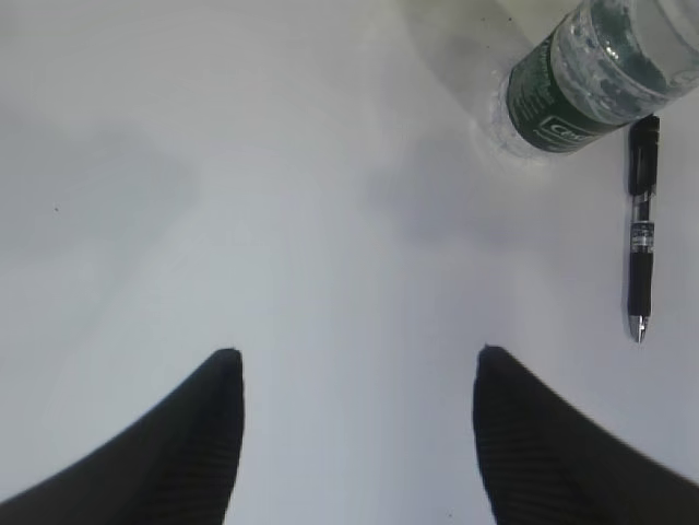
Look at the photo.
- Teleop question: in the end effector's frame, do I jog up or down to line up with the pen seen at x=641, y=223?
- down
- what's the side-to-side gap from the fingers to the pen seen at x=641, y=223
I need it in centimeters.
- right by 17 centimetres
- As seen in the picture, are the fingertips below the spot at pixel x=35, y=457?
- no
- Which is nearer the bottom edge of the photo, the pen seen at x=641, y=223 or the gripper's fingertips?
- the gripper's fingertips
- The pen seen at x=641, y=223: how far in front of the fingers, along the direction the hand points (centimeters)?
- approximately 21 centimetres
